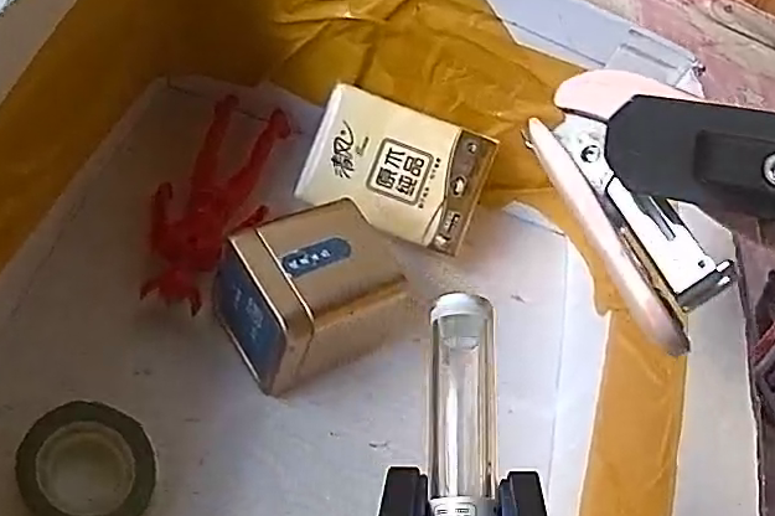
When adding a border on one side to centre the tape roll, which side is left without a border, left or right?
Right.

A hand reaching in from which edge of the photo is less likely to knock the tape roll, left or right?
Right.

